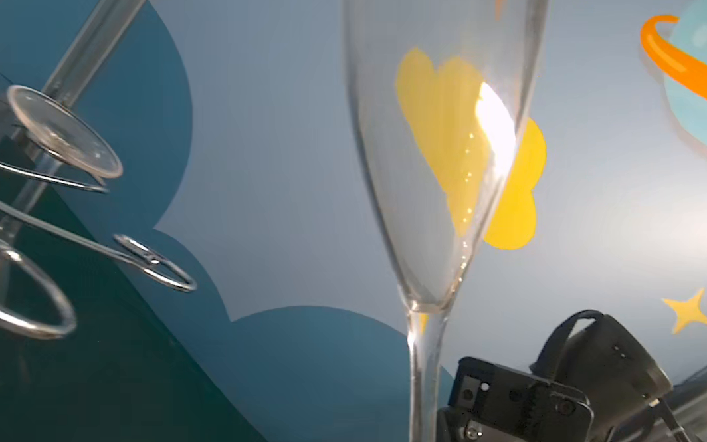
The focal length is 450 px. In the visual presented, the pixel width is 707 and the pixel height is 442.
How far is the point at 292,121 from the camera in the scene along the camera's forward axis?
0.747 meters

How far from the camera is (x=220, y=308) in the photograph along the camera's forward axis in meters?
0.769

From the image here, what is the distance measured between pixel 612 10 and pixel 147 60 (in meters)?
0.684

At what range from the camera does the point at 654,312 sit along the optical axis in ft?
2.330

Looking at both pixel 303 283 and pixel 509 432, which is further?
pixel 303 283

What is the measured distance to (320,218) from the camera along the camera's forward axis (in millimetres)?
749

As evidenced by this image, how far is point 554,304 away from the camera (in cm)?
72.3

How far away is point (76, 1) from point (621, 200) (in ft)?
2.788

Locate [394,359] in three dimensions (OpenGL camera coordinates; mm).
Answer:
(68, -225, -748)

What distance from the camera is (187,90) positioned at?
76.1 centimetres

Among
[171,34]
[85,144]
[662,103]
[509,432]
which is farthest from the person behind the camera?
[171,34]

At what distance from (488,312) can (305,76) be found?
450 mm

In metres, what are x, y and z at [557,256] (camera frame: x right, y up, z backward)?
(0.304, -0.058, -0.718)

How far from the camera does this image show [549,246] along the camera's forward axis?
719 millimetres

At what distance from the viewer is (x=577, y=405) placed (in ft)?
0.713

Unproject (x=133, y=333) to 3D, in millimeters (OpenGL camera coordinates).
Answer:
(-348, -165, -652)

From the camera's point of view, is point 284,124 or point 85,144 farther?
point 284,124

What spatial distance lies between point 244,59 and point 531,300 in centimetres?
57.4

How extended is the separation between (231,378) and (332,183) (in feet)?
1.226

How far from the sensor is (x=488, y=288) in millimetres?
730

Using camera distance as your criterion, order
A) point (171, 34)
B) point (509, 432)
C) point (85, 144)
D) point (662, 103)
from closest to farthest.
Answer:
point (509, 432) → point (85, 144) → point (662, 103) → point (171, 34)

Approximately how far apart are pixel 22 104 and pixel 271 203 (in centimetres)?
50.5

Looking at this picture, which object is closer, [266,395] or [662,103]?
[662,103]
